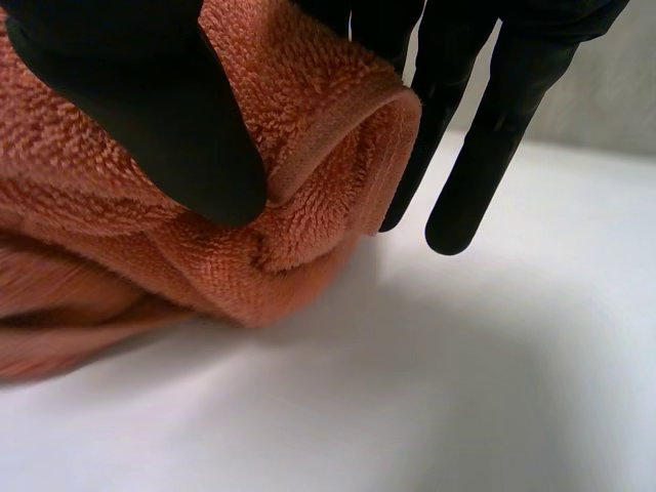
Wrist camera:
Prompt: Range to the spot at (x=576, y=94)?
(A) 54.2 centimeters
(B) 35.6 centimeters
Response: (A)

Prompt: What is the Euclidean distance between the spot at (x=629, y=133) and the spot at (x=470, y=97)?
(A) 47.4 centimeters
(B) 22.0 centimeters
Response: (B)

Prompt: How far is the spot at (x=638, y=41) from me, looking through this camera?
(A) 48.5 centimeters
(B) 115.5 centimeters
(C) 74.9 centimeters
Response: (A)

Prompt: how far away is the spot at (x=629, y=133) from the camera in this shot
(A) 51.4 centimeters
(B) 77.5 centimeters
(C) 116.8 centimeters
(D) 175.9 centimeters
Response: (A)

